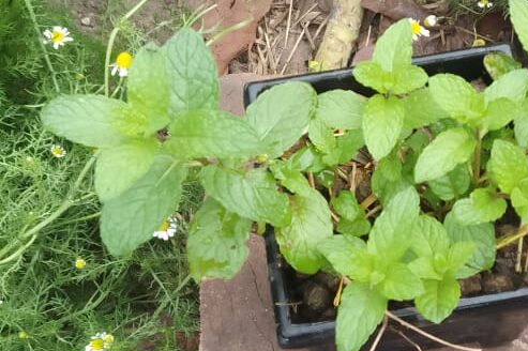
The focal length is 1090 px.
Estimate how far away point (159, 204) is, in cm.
50.1
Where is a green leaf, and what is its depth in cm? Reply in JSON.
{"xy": [141, 207], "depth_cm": 50.0}
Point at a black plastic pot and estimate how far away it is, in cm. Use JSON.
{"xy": [469, 310], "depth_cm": 56.5}
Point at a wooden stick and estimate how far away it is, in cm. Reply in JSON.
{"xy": [432, 336], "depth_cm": 58.7}
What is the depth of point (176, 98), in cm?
51.5
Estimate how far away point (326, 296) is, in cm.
58.5
